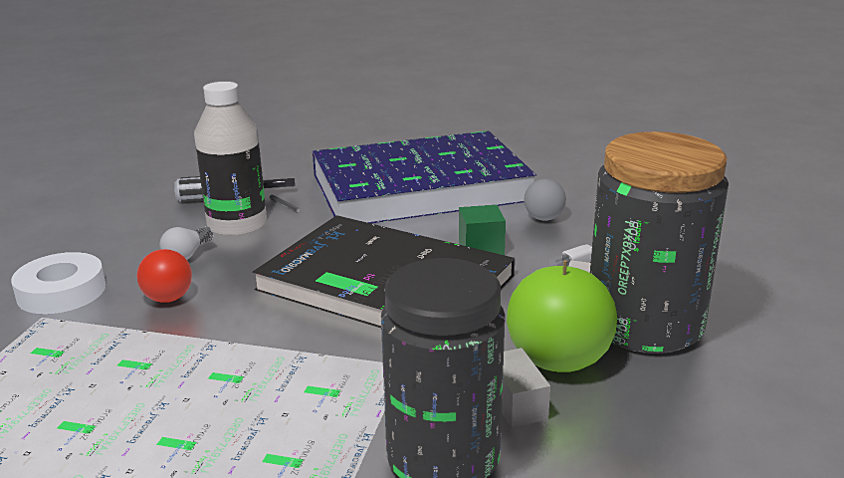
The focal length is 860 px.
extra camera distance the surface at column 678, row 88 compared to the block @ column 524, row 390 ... 659 mm
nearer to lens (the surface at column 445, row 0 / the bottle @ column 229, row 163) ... the bottle @ column 229, row 163
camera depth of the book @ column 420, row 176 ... 854 mm
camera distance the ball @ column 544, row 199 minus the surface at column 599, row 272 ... 181 mm
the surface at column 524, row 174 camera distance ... 855 mm
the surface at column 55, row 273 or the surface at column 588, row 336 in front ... the surface at column 588, row 336
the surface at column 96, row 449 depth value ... 539 mm
